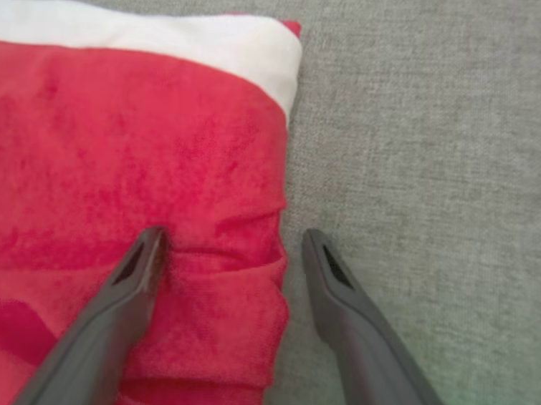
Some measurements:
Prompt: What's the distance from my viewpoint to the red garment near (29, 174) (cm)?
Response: ~10.3 cm

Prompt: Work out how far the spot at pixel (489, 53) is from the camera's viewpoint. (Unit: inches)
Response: ~4.1 in

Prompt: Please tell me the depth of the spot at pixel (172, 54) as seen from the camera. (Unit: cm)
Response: ~10.7 cm

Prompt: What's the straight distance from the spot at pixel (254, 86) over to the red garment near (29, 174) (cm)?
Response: ~7.5 cm

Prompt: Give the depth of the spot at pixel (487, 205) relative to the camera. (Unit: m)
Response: ~0.092 m

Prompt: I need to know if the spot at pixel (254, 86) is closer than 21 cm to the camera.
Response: Yes

